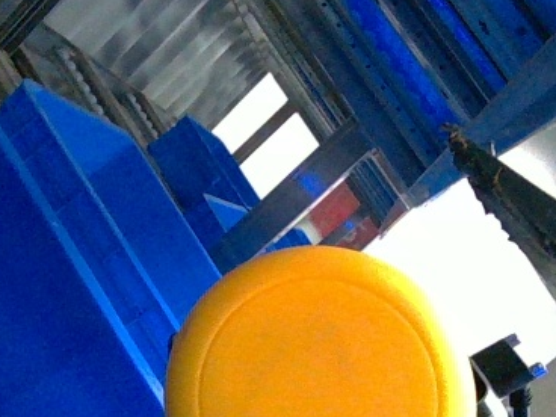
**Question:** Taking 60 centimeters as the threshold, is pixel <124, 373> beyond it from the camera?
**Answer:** No

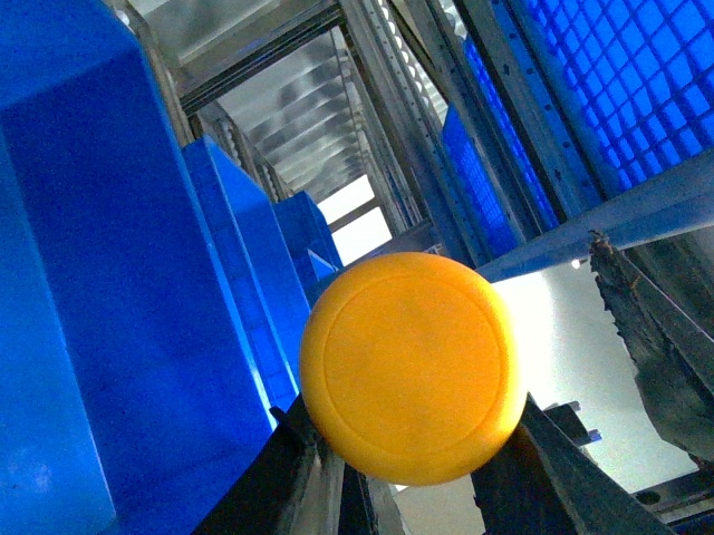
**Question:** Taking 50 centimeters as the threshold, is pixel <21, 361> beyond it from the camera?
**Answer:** No

